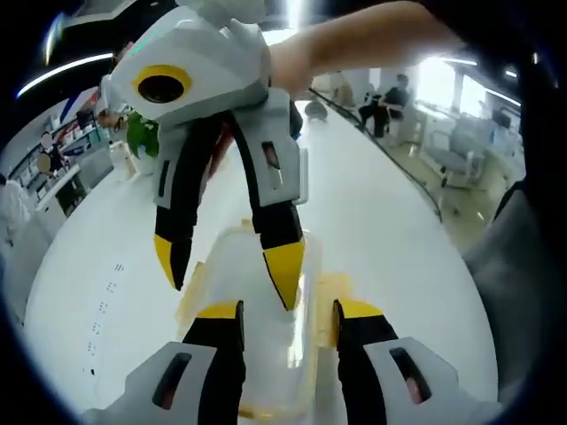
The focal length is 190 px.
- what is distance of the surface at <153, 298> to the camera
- around 18.8 cm
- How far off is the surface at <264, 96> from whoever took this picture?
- around 9.0 cm
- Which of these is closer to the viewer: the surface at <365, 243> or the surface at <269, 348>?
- the surface at <269, 348>
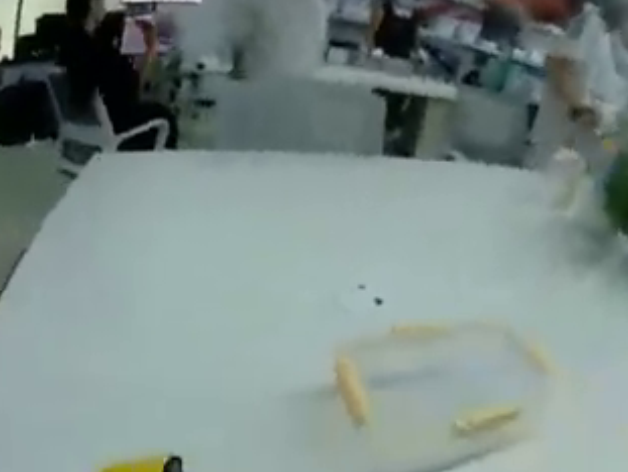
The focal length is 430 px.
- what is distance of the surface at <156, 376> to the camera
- around 38.3 cm
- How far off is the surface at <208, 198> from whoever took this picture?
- around 75.4 cm
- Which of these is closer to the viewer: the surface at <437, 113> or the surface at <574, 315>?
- the surface at <574, 315>
